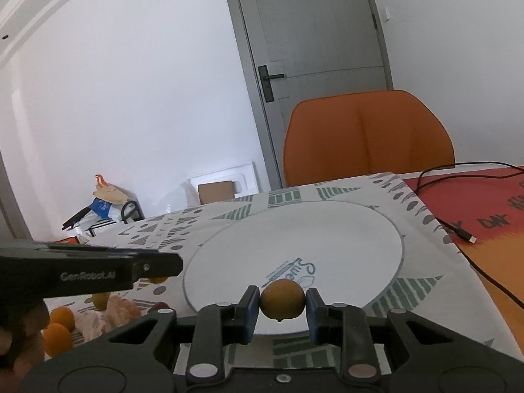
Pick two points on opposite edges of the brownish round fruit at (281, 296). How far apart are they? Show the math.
True size ≈ 1.9 cm
Edges: (278, 279), (285, 318)
Apparent size = sqrt((285 - 278)^2 + (318 - 279)^2) = 40 px
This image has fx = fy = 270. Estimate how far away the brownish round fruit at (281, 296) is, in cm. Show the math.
Distance = focal length * true size / apparent size = 270 * 1.9 / 40 = 12.8 cm
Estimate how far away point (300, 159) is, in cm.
66.6
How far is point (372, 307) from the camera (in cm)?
20.9
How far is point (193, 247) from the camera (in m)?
0.364
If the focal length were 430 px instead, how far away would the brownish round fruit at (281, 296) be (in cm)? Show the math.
Distance = focal length * true size / apparent size = 430 * 1.9 / 40 = 20.4 cm
